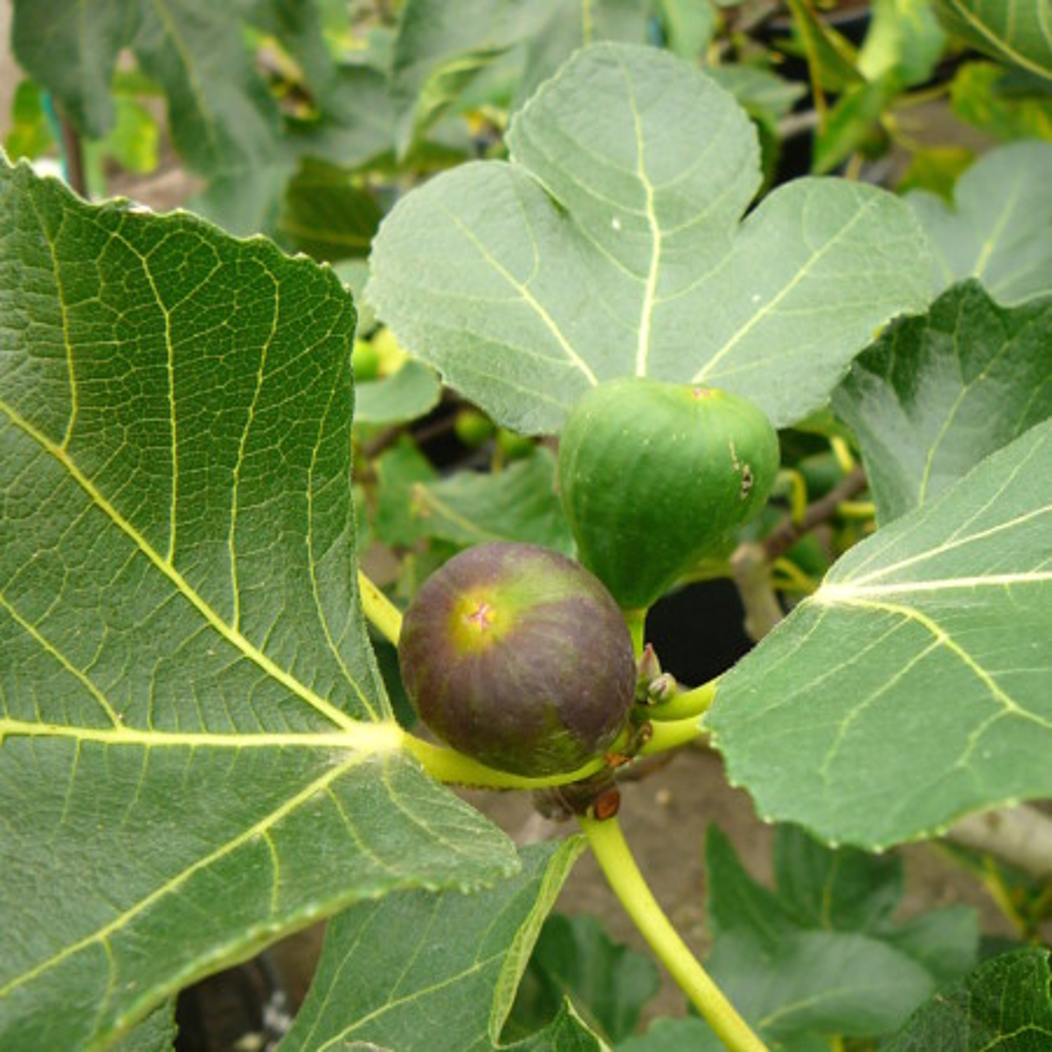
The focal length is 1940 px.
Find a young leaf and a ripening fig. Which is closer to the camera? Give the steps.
Young leaf: pixel (639, 255), depth ~ 43.3 cm
Ripening fig: pixel (517, 660), depth ~ 32.4 cm
Comparison: 32.4 < 43.3
Closer to the camera: ripening fig
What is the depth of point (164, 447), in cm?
33.3
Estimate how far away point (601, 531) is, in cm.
36.1
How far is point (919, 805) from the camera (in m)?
0.273
